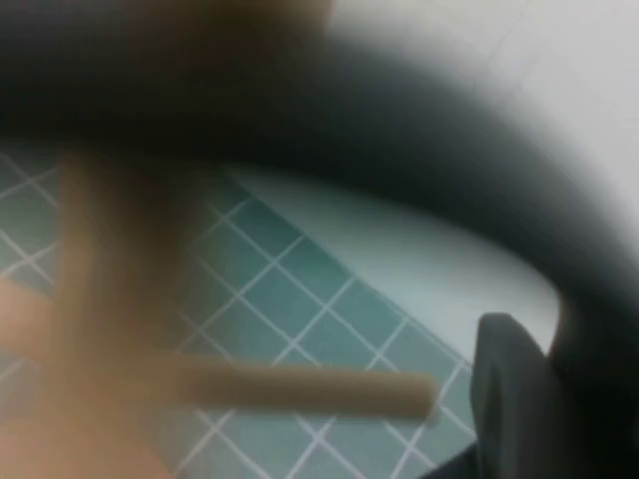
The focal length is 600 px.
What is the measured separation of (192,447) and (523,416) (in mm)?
329

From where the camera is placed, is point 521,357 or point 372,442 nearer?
point 521,357

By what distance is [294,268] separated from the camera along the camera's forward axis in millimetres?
540

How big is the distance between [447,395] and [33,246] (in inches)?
13.47

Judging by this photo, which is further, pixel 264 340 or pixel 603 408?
pixel 264 340

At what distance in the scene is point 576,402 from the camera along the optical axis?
0.085 m

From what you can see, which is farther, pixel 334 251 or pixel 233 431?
pixel 334 251

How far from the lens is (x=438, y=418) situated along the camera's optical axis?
473 millimetres

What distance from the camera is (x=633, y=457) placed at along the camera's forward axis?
0.074 metres

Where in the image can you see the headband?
[399, 120]

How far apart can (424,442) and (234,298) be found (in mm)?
182

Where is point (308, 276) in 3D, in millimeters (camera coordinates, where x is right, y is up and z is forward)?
(-3, -28, 540)

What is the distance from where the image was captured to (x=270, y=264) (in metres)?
0.531

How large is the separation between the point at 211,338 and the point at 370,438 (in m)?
0.136

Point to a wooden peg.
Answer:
(301,383)

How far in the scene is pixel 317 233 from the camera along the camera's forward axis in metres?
0.584

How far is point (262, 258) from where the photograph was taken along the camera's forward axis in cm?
53.3

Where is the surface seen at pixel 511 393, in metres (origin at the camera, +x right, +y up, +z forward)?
(0.029, -0.022, 0.089)

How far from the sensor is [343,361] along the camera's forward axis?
1.564 ft
